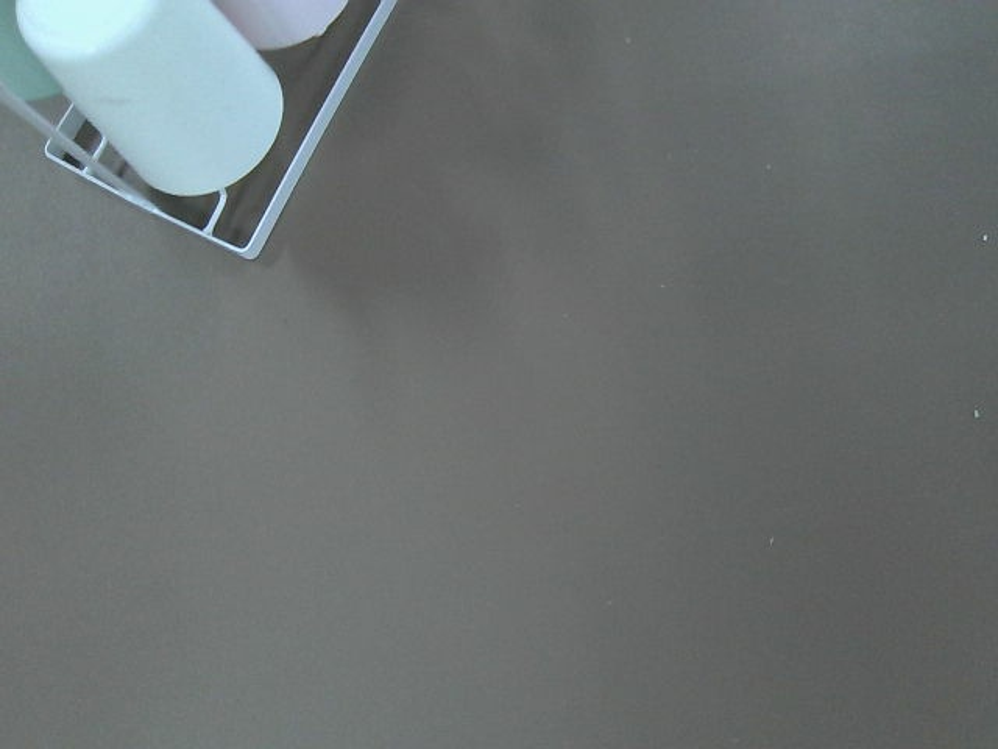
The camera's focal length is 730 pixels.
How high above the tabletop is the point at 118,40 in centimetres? It's 15.8 cm up.
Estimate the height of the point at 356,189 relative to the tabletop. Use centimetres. It's 0.0 cm up.
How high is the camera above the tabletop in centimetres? It's 39.0 cm up.
